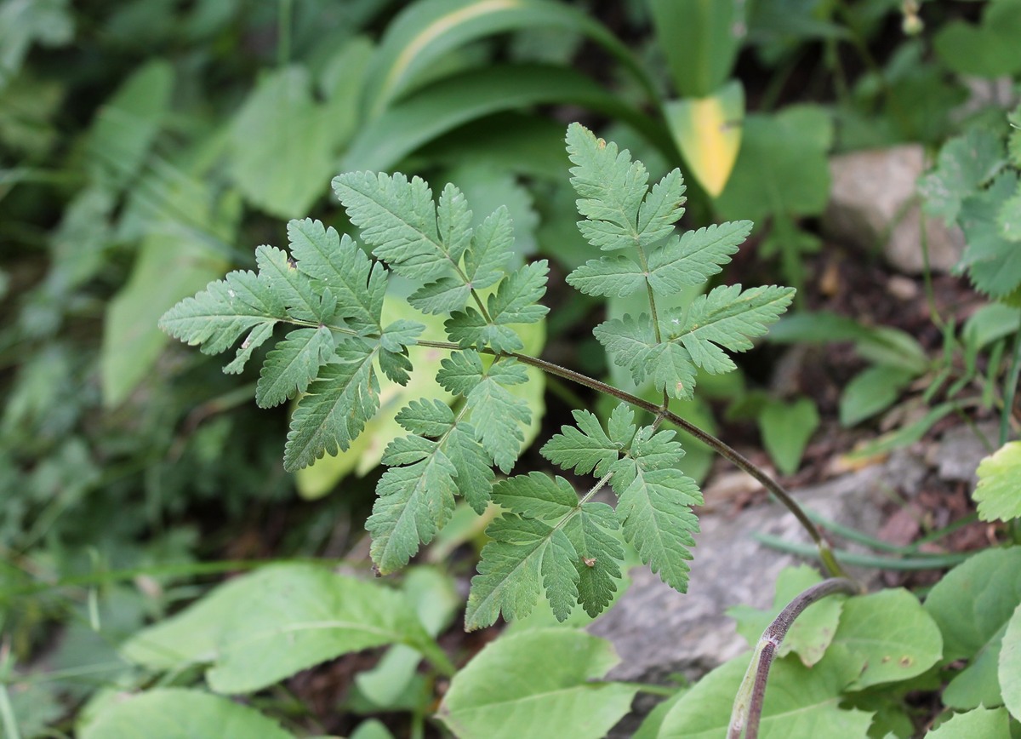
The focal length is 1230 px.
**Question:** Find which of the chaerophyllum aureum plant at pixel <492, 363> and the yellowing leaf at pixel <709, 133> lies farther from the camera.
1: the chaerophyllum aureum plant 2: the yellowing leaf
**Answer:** 2

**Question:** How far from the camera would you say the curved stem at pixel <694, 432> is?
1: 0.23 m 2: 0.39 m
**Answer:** 2

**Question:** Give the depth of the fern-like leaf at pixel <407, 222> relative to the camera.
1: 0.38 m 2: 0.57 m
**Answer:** 1

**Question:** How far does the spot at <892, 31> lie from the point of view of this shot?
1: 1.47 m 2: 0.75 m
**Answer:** 2

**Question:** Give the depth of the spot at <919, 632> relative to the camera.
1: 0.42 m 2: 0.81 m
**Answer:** 1

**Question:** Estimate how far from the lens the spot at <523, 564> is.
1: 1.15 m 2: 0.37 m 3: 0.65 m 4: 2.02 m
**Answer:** 2

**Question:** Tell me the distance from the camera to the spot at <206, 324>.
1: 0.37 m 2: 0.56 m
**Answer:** 1

